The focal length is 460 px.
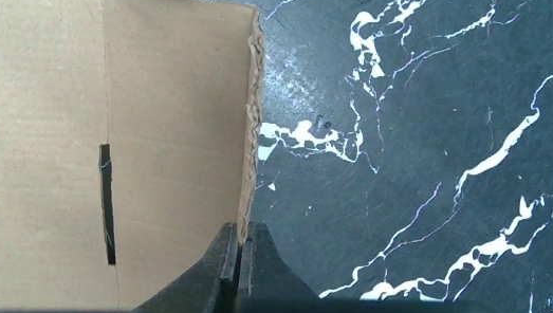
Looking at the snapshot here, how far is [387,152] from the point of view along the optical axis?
0.764 ft

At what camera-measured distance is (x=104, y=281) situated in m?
0.212

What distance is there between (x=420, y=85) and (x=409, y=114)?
0.050ft

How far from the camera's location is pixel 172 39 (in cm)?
18.2

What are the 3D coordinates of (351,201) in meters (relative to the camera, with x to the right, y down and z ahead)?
(0.038, 0.023, 0.235)

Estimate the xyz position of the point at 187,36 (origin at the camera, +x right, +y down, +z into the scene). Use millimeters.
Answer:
(-35, -47, 181)

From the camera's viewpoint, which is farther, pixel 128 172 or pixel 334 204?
pixel 334 204

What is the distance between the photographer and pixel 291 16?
21.2cm

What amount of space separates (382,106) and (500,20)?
72mm

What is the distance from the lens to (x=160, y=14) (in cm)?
17.9

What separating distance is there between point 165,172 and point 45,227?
2.41 inches

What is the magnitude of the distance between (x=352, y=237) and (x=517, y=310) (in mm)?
115

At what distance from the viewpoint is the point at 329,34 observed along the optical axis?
0.712 ft

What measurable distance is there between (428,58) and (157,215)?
149 millimetres

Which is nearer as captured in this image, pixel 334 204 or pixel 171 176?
pixel 171 176

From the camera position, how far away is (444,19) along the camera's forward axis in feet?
0.737

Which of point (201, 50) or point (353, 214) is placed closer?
point (201, 50)

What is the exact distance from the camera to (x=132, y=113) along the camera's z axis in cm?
19.0

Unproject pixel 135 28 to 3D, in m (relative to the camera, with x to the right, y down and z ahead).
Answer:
(-0.055, -0.050, 0.180)

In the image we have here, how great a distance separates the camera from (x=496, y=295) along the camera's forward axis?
0.260m
